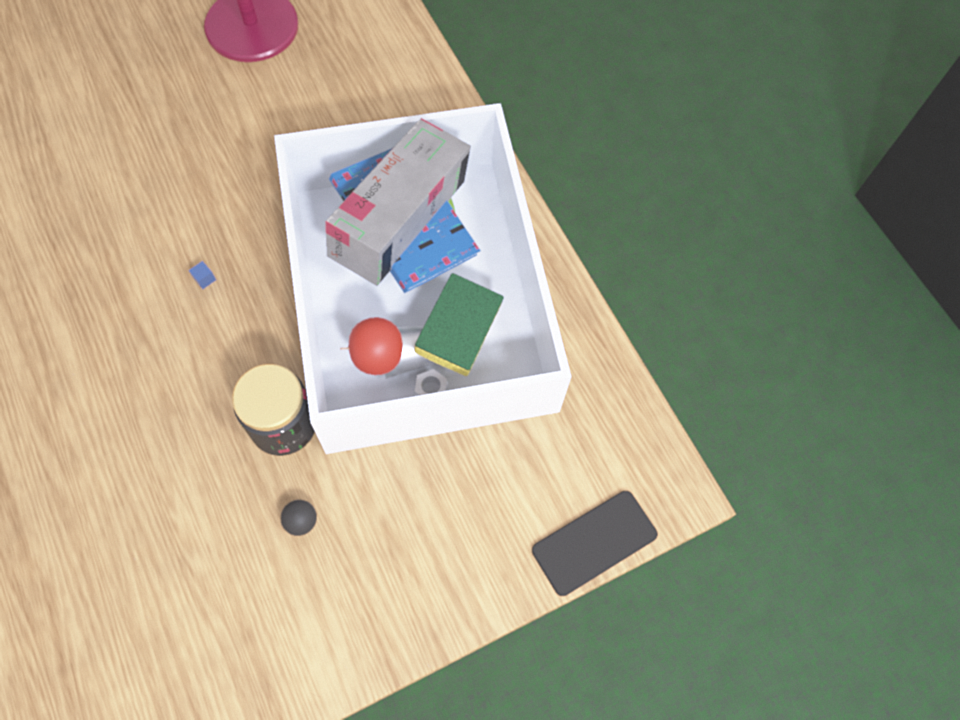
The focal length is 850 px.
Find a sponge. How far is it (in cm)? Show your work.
Position in the image: (458, 324)
Opposite edges: (431, 311), (485, 337)
Apparent span = √((485 - 431)² + (337 - 311)²) = 60 px
True span ≈ 7.4 cm
Depth = focal length · true span / apparent span = 850 · 7.4 / 60 = 104.8 cm
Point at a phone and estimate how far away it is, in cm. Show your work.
Position in the image: (594, 543)
Opposite edges: (544, 573), (643, 511)
Apparent span = √((643 - 544)² + (573 - 511)²) = 117 px
True span ≈ 14.3 cm
Depth = focal length · true span / apparent span = 850 · 14.3 / 117 = 103.9 cm
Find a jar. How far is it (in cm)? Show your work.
Position in the image: (273, 409)
Opposite edges: (242, 426), (306, 394)
Apparent span = √((306 - 242)² + (426 - 394)²) = 72 px
True span ≈ 8.0 cm
Depth = focal length · true span / apparent span = 850 · 8.0 / 72 = 94.4 cm
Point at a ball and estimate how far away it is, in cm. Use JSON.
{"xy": [298, 517], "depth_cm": 98.8}
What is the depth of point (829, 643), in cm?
184.3
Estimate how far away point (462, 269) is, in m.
1.168
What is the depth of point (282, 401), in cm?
97.6
